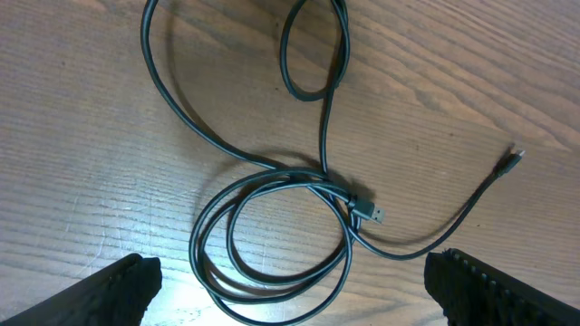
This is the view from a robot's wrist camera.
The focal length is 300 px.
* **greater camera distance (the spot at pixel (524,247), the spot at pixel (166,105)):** the spot at pixel (524,247)
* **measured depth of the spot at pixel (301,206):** 9.3 in
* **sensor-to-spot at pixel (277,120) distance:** 8.8 in
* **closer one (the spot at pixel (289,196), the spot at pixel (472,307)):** the spot at pixel (472,307)
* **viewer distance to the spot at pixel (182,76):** 7.9 in
